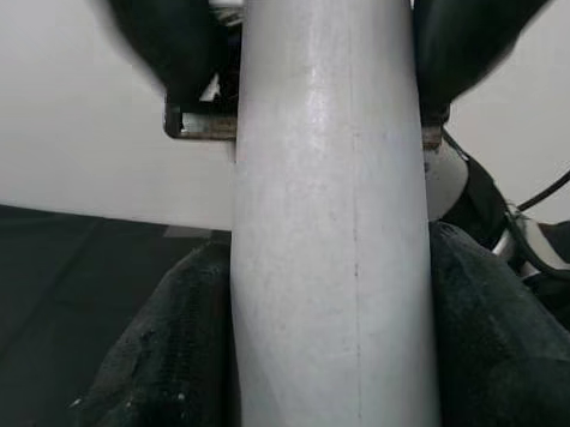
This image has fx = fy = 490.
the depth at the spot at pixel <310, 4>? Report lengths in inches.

3.4

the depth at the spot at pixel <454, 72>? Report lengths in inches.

3.3

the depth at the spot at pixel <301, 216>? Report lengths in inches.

3.0

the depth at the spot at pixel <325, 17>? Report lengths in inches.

3.3

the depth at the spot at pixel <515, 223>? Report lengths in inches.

10.2

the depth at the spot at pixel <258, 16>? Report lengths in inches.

3.6

